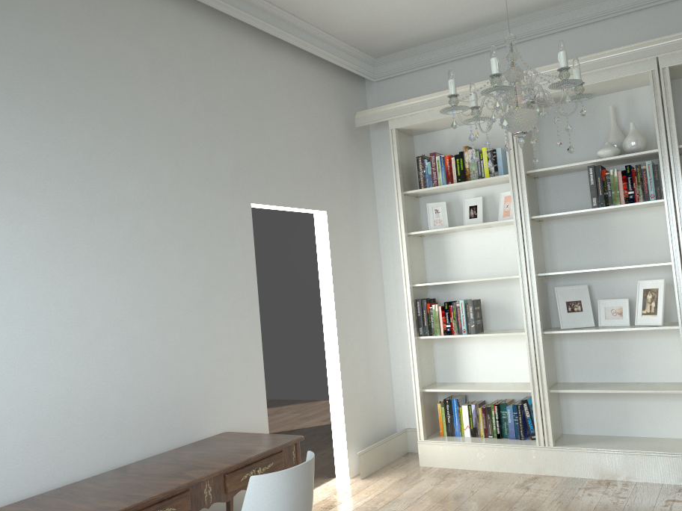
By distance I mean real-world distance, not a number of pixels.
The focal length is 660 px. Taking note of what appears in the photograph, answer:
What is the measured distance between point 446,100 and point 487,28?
72 centimetres

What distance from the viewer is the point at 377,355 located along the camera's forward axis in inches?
215

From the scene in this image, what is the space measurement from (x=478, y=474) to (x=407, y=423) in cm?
94

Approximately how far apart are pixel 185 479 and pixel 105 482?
0.36 meters

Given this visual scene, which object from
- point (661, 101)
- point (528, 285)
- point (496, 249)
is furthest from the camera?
point (496, 249)

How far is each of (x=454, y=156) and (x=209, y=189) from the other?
2.14 meters

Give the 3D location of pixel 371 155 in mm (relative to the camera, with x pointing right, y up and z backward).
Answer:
(262, 872, -5740)

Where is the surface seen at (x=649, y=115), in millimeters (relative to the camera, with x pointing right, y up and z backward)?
(2142, 974, -4615)

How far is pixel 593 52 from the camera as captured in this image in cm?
481

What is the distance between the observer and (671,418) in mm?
4546

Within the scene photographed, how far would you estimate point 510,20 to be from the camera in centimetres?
504

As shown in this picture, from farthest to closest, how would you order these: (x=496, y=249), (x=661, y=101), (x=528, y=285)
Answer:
(x=496, y=249)
(x=528, y=285)
(x=661, y=101)

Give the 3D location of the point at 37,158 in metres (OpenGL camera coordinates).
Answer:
(-1.37, 0.44, -2.98)

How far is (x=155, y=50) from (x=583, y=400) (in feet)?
12.3

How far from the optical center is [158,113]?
12.0 feet

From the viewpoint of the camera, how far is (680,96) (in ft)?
14.8

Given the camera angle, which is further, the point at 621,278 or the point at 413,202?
the point at 413,202

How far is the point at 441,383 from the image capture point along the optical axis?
537 cm

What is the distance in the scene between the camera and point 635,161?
463 cm

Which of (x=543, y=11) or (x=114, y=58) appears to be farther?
(x=543, y=11)

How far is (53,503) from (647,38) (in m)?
4.57

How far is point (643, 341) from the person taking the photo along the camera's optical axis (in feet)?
15.2

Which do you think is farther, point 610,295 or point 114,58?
point 610,295
